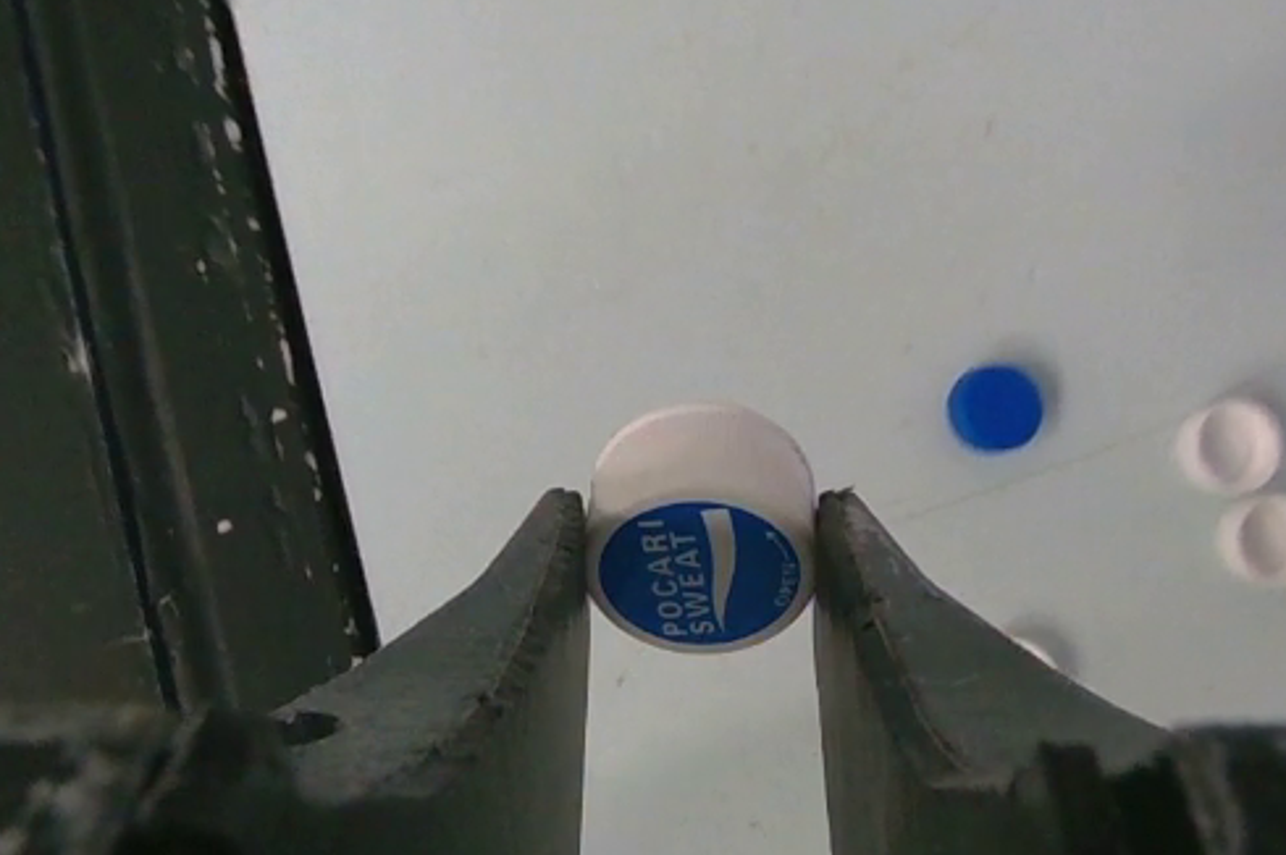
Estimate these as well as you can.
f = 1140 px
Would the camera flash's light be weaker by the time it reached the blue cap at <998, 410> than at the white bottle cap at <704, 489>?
yes
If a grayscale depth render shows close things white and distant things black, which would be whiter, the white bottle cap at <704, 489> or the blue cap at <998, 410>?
the white bottle cap
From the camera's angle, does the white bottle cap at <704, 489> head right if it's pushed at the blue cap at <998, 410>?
yes
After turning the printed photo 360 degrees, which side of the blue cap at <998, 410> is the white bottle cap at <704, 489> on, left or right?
left
